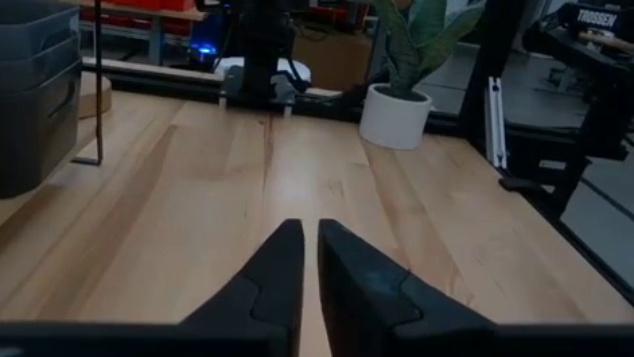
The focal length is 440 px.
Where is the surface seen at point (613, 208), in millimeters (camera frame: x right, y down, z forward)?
(1525, 151, 2394)

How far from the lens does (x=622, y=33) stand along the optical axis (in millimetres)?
760

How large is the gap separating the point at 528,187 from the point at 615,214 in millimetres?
2124

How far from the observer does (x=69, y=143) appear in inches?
15.80

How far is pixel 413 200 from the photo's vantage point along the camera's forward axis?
1.744 ft

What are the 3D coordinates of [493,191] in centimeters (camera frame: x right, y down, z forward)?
(23.3, 1.7, 60.4)

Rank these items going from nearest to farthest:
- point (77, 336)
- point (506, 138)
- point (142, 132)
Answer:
point (77, 336) → point (142, 132) → point (506, 138)

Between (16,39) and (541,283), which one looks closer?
(16,39)

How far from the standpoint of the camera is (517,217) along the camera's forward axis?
0.545 m

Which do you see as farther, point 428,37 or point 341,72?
point 341,72

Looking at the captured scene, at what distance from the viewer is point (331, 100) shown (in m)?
0.757

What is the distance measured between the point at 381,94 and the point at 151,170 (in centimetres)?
35.1

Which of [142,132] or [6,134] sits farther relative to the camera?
[142,132]

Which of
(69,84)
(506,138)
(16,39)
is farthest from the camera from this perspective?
(506,138)

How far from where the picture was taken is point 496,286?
0.408m

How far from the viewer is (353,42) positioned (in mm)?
2157

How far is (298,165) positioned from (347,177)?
65mm

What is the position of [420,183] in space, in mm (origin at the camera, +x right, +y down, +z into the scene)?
(132, 7, 580)

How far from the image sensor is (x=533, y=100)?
3452 millimetres

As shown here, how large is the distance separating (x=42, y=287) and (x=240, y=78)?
0.536 m

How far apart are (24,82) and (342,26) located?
2055 mm

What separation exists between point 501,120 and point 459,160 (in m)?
0.096

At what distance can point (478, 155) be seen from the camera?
723 mm
